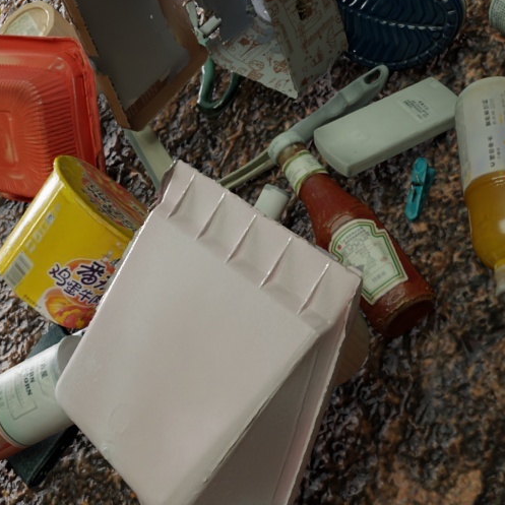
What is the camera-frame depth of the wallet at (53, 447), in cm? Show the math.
Opposite edges: (65, 329), (33, 488)
Actual span across the line of sight ≈ 14.9 cm
Apparent span = √((65 - 33)² + (488 - 329)²) = 162 px
Focal length ≈ 930 px
Depth = focal length · actual span / apparent span = 930 · 14.9 / 162 = 85.5 cm
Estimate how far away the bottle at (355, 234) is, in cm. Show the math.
Opposite edges: (278, 136), (414, 325)
Actual span across the line of sight ≈ 19.7 cm
Apparent span = √((414 - 278)² + (325 - 136)²) = 233 px
Depth = focal length · actual span / apparent span = 930 · 19.7 / 233 = 78.6 cm
